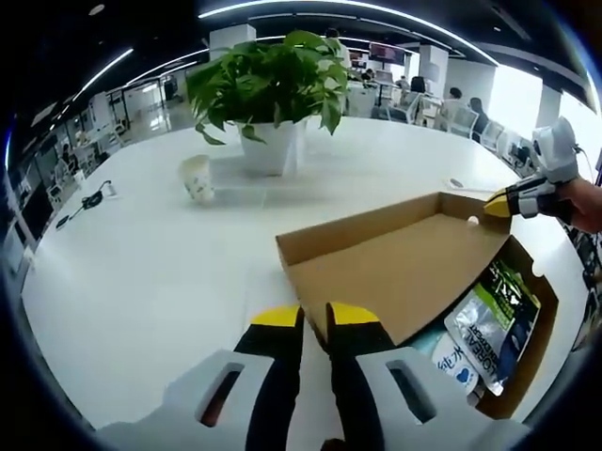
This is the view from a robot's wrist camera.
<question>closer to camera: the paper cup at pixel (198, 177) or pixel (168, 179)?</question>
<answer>paper cup at pixel (198, 177)</answer>
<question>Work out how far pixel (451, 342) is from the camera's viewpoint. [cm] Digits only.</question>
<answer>11.9</answer>
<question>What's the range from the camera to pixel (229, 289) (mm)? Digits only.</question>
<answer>230</answer>
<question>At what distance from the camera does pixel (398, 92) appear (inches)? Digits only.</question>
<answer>92.0</answer>
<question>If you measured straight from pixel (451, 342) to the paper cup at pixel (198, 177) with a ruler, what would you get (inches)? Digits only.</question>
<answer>17.0</answer>
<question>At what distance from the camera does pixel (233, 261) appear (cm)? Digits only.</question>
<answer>26.3</answer>
